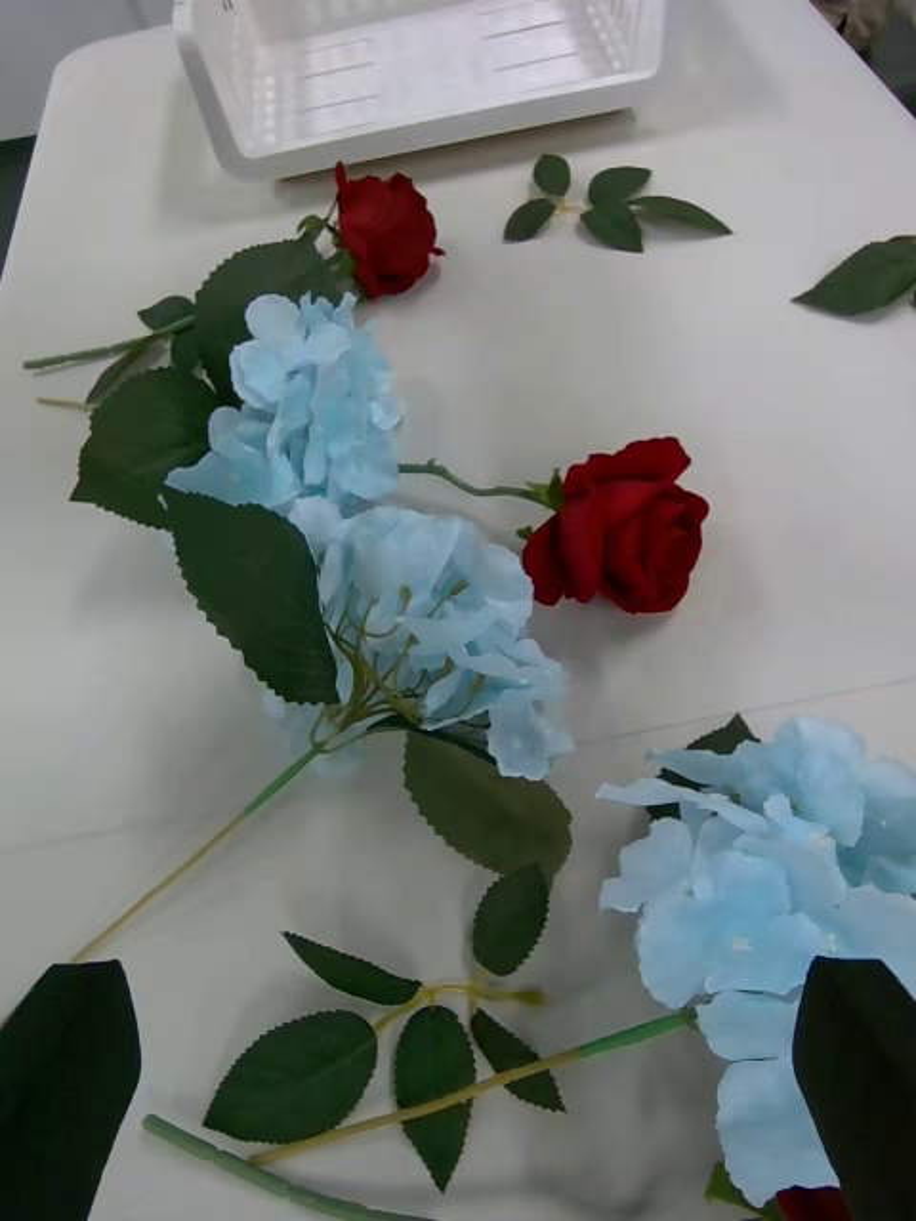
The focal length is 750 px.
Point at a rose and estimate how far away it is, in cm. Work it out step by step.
Pixel: (619, 525)
Endpoints: (609, 602), (624, 448)
Span in the image = sqrt((624 - 609)**2 + (602 - 448)**2) = 155 px
Actual span ~ 7.3 cm
Depth = focal length * actual span / span in the image = 750 * 7.3 / 155 = 35.3 cm
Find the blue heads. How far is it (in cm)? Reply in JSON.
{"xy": [439, 620], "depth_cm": 30.1}
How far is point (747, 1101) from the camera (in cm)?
18.7
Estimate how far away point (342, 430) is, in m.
0.402
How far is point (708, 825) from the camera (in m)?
0.237
